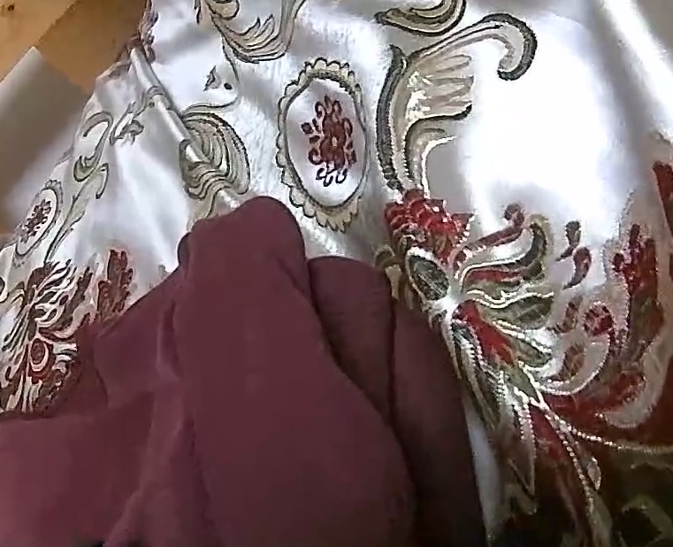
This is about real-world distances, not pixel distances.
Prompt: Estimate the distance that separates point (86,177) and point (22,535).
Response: 269 mm.

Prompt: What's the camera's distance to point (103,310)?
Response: 304 mm.

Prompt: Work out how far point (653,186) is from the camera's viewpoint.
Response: 120 mm.

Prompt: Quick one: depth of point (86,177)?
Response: 408 mm.

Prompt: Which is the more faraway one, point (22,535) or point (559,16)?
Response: Point (22,535).

